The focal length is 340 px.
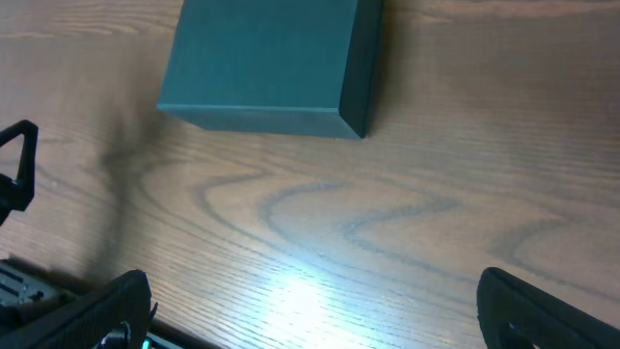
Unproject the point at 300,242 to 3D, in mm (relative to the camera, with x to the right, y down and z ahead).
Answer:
(-10, 71, 354)

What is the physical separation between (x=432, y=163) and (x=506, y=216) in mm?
76

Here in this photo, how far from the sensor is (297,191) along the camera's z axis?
0.364m

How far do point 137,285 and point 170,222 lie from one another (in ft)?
1.177

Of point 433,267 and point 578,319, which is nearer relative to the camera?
point 578,319

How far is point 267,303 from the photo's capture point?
357 millimetres

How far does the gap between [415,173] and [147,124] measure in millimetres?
366

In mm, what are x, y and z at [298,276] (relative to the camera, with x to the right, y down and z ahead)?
(-12, 105, 349)

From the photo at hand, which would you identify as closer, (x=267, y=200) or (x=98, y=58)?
(x=267, y=200)

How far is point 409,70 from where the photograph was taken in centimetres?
34.0

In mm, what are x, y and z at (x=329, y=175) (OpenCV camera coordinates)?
(21, 0, 354)

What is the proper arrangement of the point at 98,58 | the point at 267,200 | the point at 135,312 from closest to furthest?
the point at 135,312 → the point at 267,200 → the point at 98,58

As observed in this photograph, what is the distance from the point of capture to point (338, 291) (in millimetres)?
331

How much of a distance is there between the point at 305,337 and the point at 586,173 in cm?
28.7

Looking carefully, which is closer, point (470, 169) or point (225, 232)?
point (470, 169)

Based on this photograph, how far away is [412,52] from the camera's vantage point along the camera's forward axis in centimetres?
34.2

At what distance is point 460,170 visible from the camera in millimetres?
307

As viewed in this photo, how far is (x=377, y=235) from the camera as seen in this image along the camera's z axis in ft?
1.067

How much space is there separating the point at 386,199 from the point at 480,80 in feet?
0.464

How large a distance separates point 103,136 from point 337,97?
0.406m

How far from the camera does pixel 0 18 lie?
684mm

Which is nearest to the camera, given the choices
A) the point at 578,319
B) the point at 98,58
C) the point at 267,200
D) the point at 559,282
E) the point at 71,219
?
the point at 578,319

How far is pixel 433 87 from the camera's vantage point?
1.076ft
